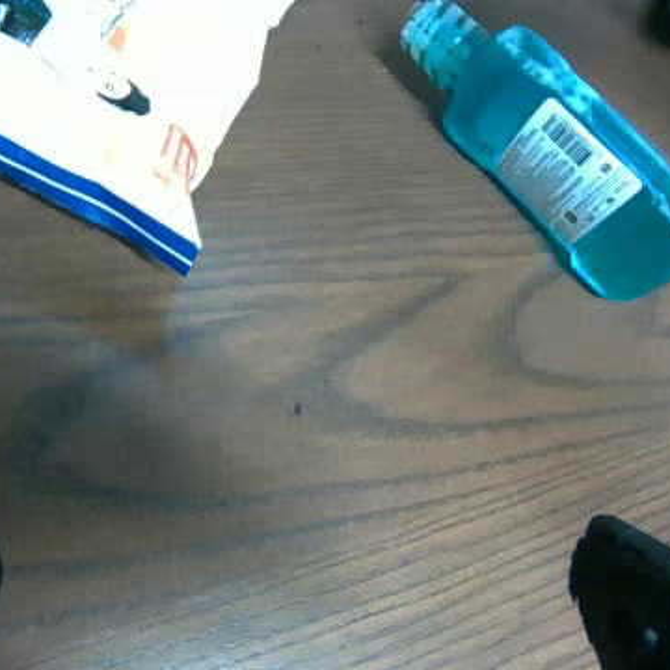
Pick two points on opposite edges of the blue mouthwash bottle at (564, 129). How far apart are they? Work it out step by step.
Physical span ≈ 5.9 cm
Edge pixels: (510, 192), (596, 92)
Apparent span = √((596 − 510)² + (192 − 92)²) = 132 px
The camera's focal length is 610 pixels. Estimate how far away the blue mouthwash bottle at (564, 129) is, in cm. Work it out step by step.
Depth = focal length × physical span ÷ apparent span = 610 × 5.9 ÷ 132 = 27.3 cm
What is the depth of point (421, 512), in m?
0.238
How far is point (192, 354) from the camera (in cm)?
23.5
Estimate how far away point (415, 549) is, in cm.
23.1
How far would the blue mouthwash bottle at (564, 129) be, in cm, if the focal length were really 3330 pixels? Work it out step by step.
Depth = focal length × physical span ÷ apparent span = 3330 × 5.9 ÷ 132 = 148.8 cm
